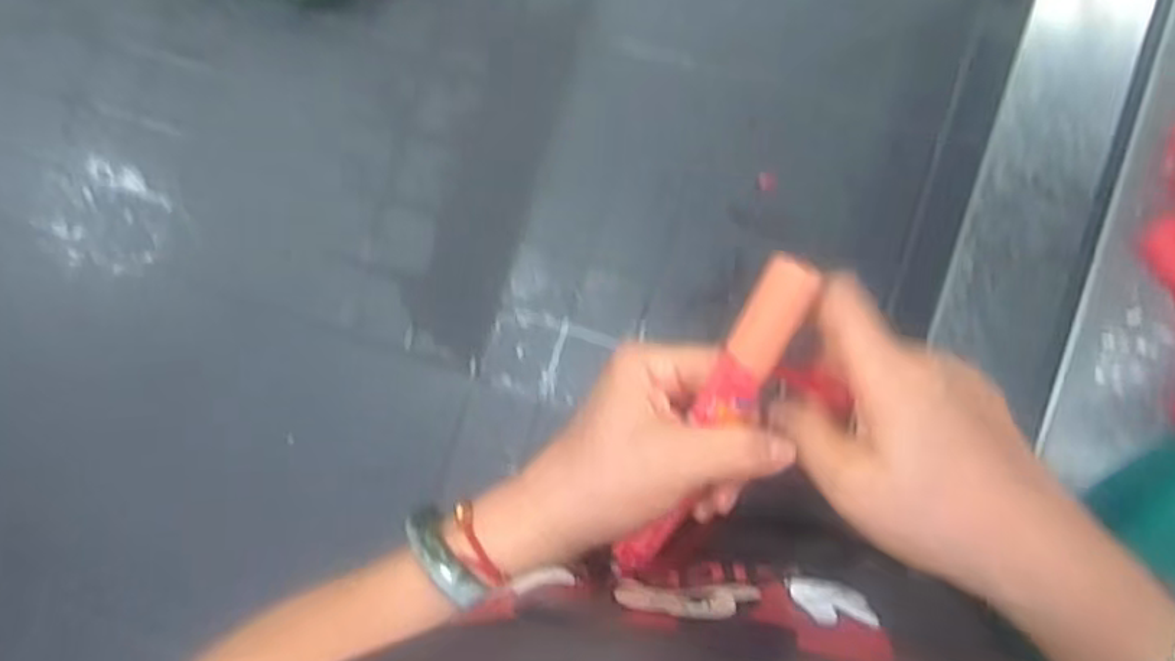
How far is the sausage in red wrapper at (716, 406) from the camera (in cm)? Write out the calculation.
Edge pixels: (803, 259), (635, 572)
Real size ≈ 14.9 cm
Apparent size = √((803 - 635)² + (572 - 259)²) = 355 px
Focal length ≈ 880 px
Depth = focal length · real size / apparent size = 880 · 14.9 / 355 = 36.9 cm
